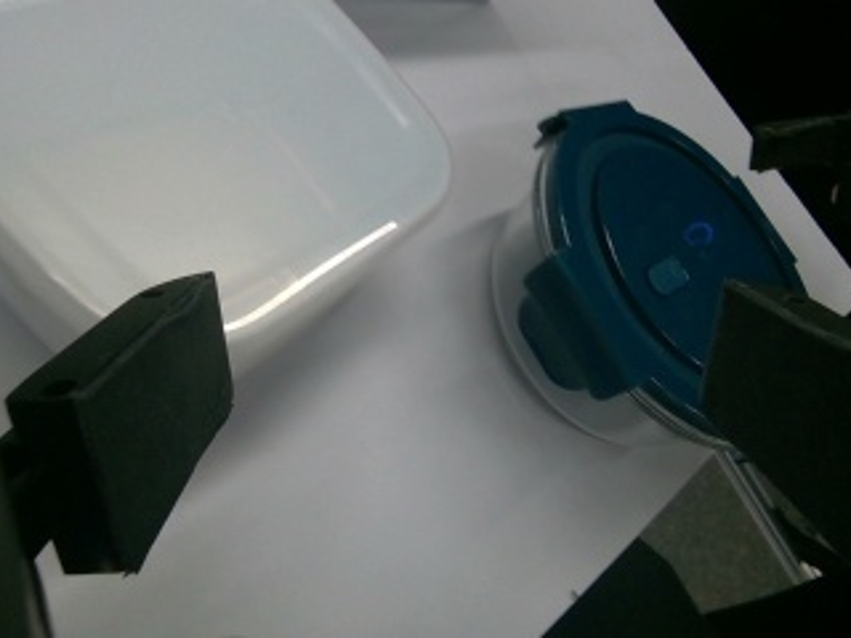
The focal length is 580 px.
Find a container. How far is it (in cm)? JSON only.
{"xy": [636, 227], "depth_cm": 21.3}
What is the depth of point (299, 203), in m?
0.15
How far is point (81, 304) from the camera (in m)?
0.12
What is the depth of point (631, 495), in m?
0.25
